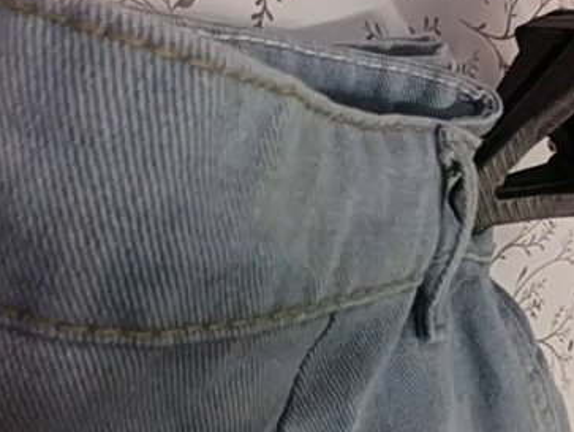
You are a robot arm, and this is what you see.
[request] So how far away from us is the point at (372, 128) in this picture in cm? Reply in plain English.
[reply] Close to 12.2 cm.
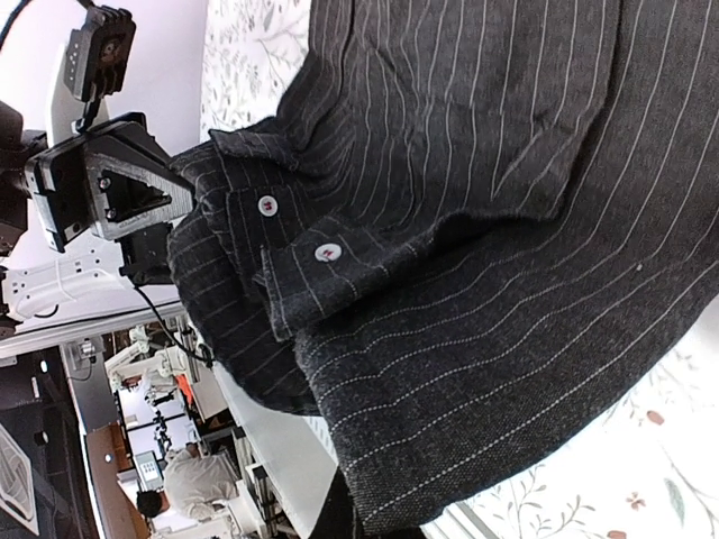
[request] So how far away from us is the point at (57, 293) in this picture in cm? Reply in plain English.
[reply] Close to 38.8 cm.
